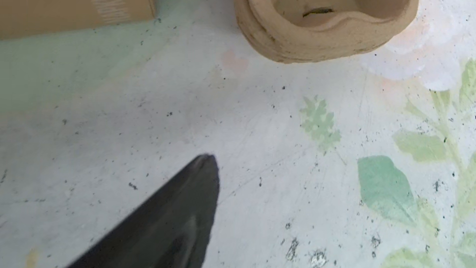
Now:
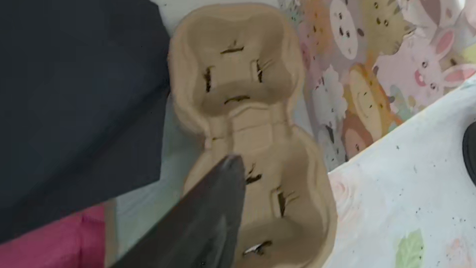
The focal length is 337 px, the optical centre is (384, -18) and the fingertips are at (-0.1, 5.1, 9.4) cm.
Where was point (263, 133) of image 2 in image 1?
out of view
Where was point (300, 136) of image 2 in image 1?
out of view
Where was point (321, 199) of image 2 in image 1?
out of view
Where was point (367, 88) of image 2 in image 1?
out of view
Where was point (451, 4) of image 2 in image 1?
out of view
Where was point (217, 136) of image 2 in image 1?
out of view
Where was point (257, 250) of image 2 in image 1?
[321, 11]
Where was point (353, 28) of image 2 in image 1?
out of view
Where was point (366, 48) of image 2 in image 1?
out of view
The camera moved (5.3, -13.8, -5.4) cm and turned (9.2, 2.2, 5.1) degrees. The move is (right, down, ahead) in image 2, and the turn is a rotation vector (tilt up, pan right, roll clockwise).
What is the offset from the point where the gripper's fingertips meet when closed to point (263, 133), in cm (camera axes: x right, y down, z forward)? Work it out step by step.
In image 1: out of view, so can't triangulate
Depth by eye ≈ 27.2 cm
Right of the camera ≈ -9.7 cm
Down from the camera ≈ 11.3 cm
From the fingertips = (right, down, depth) - fingertips = (-9.7, 11.3, 27.2) - (-0.1, 5.1, 9.4) = (-9.6, 6.2, 17.8) cm
Is that point where the fingertips would close? no
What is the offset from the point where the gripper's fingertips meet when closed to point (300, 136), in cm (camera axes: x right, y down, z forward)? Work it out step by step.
In image 1: out of view, so can't triangulate
Depth by eye ≈ 28.5 cm
Right of the camera ≈ -7.1 cm
Down from the camera ≈ 12.1 cm
From the fingertips = (right, down, depth) - fingertips = (-7.1, 12.1, 28.5) - (-0.1, 5.1, 9.4) = (-7.0, 7.0, 19.1) cm
Is that point where the fingertips would close? no
